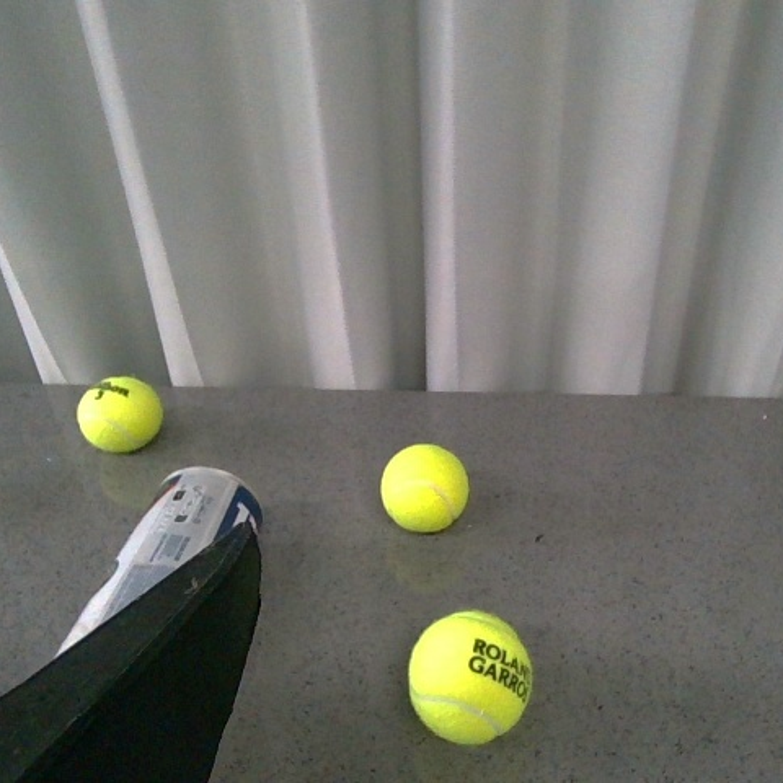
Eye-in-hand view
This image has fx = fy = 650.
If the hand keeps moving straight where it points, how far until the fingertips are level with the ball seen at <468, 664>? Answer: 14.6 cm
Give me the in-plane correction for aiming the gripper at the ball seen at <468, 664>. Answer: 0.8 cm left / 21.7 cm down
